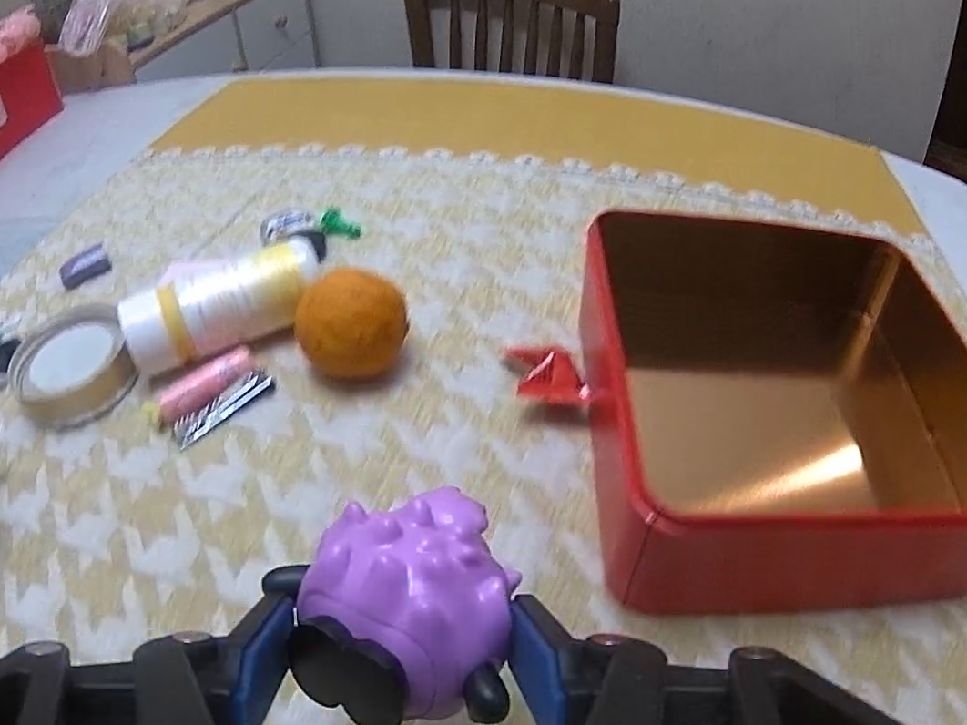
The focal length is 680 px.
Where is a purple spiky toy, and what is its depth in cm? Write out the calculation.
Pixel: (404, 595)
Edges: (297, 598), (510, 619)
Span in pixels = sqrt((510 - 297)^2 + (619 - 598)^2) = 214 px
Actual span: about 4.3 cm
Distance = focal length * actual span / span in pixels = 680 * 4.3 / 214 = 13.7 cm
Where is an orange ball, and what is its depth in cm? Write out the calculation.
Pixel: (353, 311)
Edges: (294, 323), (407, 323)
Span in pixels = 407 - 294 = 113 px
Actual span: about 5.2 cm
Distance = focal length * actual span / span in pixels = 680 * 5.2 / 113 = 31.3 cm
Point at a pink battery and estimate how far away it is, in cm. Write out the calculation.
Pixel: (212, 377)
Edges: (159, 410), (252, 357)
Span in pixels = sqrt((252 - 159)^2 + (410 - 357)^2) = 107 px
Actual span: about 5.4 cm
Distance = focal length * actual span / span in pixels = 680 * 5.4 / 107 = 34.3 cm
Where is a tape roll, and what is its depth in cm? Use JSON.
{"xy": [70, 373], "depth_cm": 33.1}
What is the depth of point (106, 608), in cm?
26.2
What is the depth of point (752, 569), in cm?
21.0
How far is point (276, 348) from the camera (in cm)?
35.6
